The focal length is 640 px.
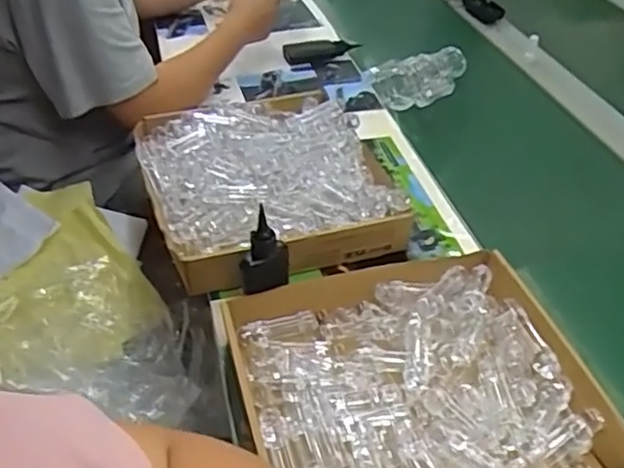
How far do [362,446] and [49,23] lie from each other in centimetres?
67.6

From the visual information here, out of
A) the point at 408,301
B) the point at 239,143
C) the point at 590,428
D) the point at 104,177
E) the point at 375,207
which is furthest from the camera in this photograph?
the point at 104,177

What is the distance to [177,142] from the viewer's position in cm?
81.8

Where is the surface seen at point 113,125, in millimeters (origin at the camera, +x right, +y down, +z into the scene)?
(-309, -169, 1000)

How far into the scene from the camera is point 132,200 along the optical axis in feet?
3.59

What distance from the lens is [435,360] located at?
1.941ft

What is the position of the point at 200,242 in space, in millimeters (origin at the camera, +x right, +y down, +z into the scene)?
(-125, 9, 717)

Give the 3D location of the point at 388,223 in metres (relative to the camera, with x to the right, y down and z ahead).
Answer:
(0.089, -0.012, 0.740)

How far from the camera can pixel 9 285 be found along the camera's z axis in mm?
864

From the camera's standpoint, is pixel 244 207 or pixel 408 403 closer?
pixel 408 403

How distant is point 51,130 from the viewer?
3.384ft

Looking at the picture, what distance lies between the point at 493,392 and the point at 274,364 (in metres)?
0.21

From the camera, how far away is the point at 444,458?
53.6cm

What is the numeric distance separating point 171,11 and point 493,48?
26.54 inches

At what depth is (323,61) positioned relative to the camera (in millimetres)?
1182

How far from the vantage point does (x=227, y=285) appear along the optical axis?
2.336 ft

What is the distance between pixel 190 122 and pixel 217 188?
13.4 cm

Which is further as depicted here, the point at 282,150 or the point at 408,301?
the point at 282,150

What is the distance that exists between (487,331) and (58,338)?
1.794 ft

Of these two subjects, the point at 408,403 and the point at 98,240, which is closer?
the point at 408,403

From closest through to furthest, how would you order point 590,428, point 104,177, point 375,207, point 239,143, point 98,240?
point 590,428
point 375,207
point 239,143
point 98,240
point 104,177

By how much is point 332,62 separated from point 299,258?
0.58 metres

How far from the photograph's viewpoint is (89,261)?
917 mm
